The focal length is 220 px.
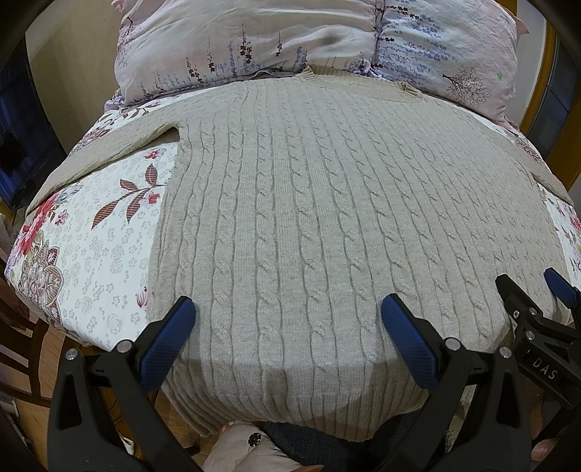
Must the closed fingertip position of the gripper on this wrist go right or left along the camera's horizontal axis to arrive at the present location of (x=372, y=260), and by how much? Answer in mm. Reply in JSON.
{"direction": "right", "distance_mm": 46}

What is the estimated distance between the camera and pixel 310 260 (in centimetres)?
11.8

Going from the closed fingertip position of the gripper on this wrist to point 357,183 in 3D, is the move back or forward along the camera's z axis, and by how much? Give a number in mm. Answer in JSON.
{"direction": "forward", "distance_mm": 23}

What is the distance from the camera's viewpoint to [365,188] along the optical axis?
150 millimetres

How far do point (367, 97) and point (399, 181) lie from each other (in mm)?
202

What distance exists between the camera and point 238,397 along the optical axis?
0.08 m

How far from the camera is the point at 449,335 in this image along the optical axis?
0.289ft

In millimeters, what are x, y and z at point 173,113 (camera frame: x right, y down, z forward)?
(-165, -175, 250)

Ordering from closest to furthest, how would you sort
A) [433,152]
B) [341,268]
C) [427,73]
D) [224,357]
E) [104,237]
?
[224,357]
[341,268]
[104,237]
[433,152]
[427,73]

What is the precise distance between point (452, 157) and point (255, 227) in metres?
0.22

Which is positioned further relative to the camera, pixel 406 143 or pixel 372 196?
pixel 406 143

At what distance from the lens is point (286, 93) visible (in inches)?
10.38

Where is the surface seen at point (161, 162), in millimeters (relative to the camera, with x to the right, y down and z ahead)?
(-131, -77, 192)

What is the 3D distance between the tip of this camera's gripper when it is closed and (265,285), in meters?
0.03

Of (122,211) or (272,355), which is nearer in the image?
(272,355)

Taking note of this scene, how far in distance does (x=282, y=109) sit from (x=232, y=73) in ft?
0.63

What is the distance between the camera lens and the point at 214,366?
87 mm

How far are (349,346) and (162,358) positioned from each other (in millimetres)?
81

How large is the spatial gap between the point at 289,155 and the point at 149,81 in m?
0.37

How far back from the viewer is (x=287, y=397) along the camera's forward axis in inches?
3.24

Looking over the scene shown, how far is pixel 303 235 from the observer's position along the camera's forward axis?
12.7 centimetres

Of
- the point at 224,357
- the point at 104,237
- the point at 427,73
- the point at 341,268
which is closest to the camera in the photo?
the point at 224,357

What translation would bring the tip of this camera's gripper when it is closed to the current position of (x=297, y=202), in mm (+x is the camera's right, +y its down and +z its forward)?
(6, -57, 11)

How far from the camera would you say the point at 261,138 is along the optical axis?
19.0 centimetres

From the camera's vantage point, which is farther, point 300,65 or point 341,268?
point 300,65

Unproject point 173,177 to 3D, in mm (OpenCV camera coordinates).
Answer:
(-94, -48, 158)

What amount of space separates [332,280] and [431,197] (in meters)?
0.11
